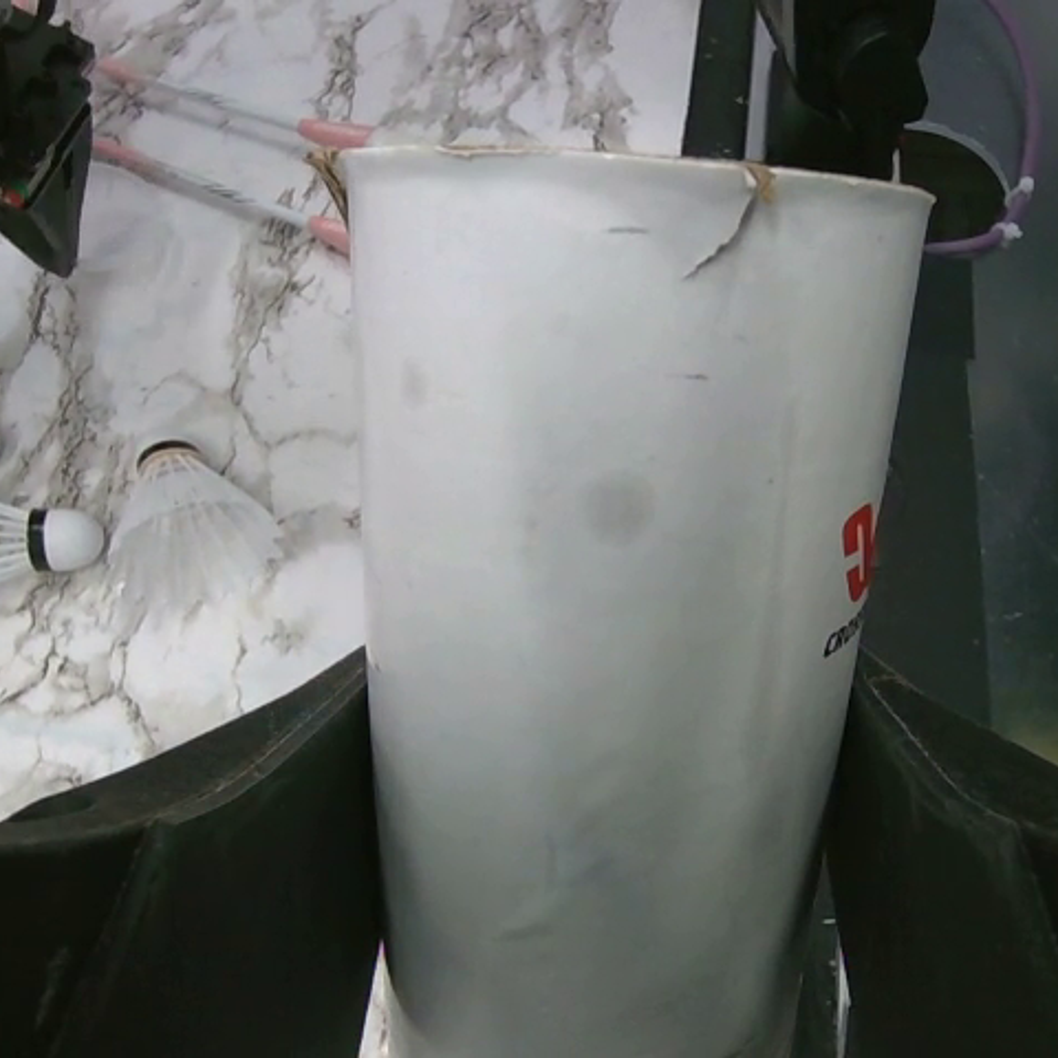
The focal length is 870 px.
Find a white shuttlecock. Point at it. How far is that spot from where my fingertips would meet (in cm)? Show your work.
Where the fingertips would meet: at (614, 648), depth ≈ 14.9 cm
White shuttlecock: at (192, 541), depth ≈ 37.4 cm
Forward = object depth - fingertip depth = 37.4 - 14.9 = 22.5 cm
Right of the fingertips ≈ -19.4 cm
Down from the fingertips ≈ -1.8 cm
Distance = sqrt(forward^2 + right^2 + down^2) = sqrt(22.5^2 + (-19.4)^2 + (-1.8)^2) = 29.8 cm
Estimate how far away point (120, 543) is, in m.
0.367
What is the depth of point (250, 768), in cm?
8.7
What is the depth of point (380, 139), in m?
0.450
